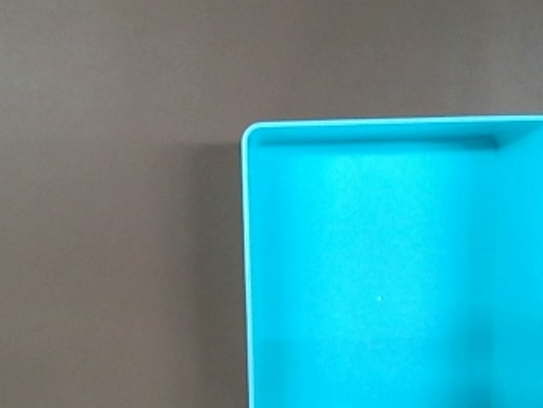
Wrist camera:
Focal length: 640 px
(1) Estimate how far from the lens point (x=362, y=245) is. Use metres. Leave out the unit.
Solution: 0.590
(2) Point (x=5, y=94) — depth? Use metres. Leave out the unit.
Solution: 0.566
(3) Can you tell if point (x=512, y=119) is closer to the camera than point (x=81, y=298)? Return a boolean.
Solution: True
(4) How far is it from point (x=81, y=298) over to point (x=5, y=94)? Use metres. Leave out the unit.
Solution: 0.195
